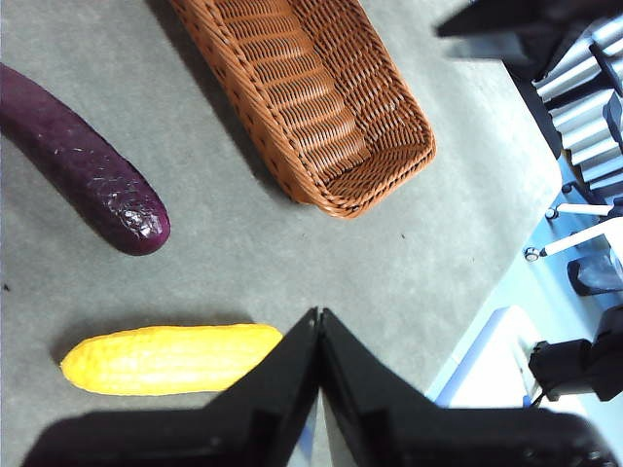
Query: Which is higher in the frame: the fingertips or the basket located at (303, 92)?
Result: the basket located at (303, 92)
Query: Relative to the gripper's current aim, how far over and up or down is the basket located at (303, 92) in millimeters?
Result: left: 15 millimeters; up: 50 millimeters
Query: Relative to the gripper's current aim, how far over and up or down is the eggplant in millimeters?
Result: left: 135 millimeters; up: 22 millimeters
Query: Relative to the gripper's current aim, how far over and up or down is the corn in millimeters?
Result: left: 82 millimeters; down: 79 millimeters
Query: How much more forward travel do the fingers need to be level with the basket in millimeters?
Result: 335 millimeters
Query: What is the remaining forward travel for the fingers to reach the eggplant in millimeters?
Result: 138 millimeters
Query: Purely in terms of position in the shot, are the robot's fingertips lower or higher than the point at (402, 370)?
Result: higher
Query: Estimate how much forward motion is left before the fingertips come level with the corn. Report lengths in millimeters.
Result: 91 millimeters
